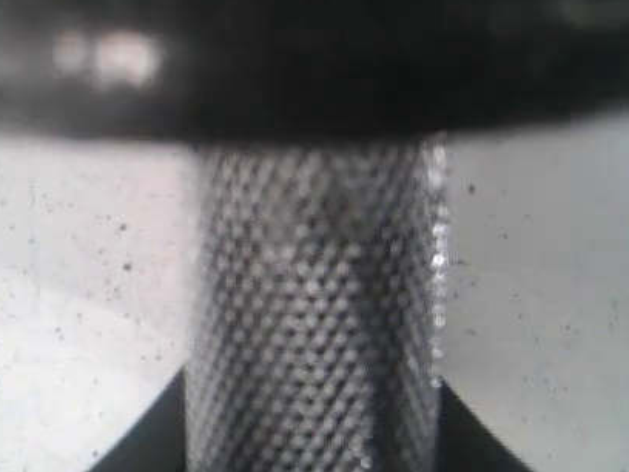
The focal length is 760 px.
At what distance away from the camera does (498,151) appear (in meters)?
0.121

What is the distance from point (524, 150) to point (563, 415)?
0.150 feet

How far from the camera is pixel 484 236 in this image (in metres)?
0.124

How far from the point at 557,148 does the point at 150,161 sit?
0.065 meters

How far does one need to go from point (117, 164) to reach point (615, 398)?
0.299 ft

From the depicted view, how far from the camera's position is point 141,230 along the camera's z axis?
127 mm

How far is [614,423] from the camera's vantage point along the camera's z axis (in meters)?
0.131

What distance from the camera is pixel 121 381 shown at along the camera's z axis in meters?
0.135

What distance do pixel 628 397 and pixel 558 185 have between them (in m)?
0.038

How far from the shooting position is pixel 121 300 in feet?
0.429

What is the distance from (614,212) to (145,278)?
0.254 ft

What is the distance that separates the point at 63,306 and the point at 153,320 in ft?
0.051

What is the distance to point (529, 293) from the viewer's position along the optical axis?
126 mm

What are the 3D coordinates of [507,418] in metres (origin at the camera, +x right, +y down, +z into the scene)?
(0.033, 0.031, 0.132)

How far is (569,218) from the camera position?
123mm

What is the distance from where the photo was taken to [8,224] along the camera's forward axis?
128 millimetres

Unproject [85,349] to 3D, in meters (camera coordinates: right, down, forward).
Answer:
(-0.040, 0.020, 0.133)

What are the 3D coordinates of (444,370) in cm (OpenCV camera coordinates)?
(2.2, 2.3, 13.1)
